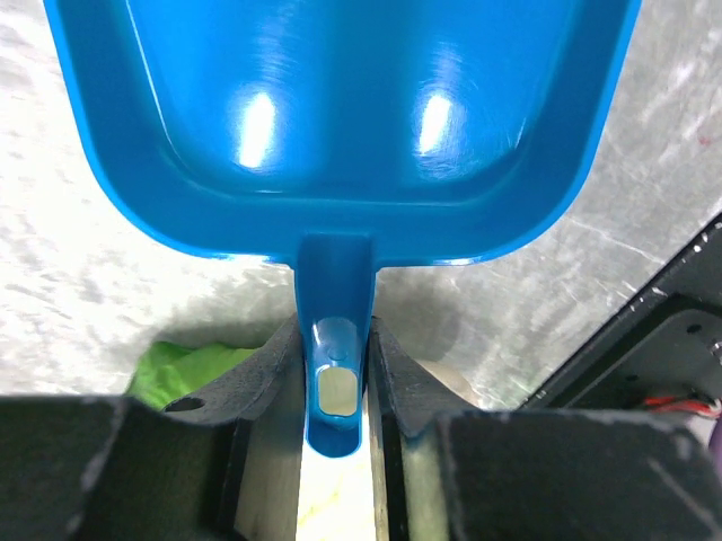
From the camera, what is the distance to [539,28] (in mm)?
105

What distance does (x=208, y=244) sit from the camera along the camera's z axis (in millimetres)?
112

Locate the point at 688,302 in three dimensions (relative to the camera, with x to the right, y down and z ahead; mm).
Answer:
(153, 14, 203)

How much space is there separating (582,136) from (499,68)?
0.092ft

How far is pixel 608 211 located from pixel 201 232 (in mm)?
156

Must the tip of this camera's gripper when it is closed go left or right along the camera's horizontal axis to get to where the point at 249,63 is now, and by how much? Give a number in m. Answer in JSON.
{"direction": "left", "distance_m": 0.022}

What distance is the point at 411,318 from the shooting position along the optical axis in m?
0.22

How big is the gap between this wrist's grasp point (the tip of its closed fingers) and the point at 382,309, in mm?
70

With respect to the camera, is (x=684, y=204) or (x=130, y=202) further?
(x=684, y=204)

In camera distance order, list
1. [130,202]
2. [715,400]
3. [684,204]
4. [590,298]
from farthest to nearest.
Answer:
[715,400] → [590,298] → [684,204] → [130,202]

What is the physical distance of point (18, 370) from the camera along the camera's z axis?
0.26m

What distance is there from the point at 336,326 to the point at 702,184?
0.15 m

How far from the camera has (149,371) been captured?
21.8 centimetres

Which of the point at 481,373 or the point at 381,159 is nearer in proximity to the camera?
the point at 381,159

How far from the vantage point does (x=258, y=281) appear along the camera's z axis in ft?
0.68

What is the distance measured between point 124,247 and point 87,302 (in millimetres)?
48

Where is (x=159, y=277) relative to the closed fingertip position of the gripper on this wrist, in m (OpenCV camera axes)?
(-0.089, -0.016, 0.060)

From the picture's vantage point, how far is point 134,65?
0.359 feet

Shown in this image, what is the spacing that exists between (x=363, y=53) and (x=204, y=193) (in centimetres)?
5.7

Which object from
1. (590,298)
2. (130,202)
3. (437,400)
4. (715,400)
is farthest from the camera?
(715,400)

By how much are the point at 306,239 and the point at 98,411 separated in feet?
0.27

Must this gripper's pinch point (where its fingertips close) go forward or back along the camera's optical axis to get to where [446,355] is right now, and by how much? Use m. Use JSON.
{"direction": "forward", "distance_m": 0.088}

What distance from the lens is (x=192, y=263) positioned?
0.667 ft

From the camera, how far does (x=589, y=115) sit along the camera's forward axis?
98mm

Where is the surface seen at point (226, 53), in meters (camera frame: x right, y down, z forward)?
(-0.034, -0.056, 0.111)

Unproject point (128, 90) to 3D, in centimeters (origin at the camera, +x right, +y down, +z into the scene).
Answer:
(-5.7, -4.5, 10.9)

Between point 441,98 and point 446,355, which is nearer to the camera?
point 441,98
